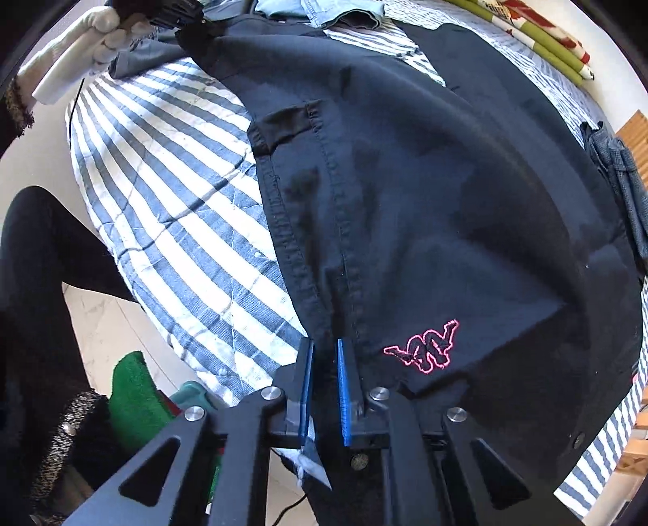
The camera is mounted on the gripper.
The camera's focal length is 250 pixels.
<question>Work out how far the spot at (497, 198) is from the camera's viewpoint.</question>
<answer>11 cm</answer>
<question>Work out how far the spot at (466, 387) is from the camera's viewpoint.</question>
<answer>11 cm</answer>
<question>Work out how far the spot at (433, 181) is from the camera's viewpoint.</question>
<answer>13 cm</answer>
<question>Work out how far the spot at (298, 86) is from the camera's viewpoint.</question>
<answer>17 cm</answer>
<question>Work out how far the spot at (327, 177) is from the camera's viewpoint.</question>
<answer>14 cm</answer>
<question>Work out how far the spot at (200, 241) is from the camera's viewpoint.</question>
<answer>14 cm</answer>
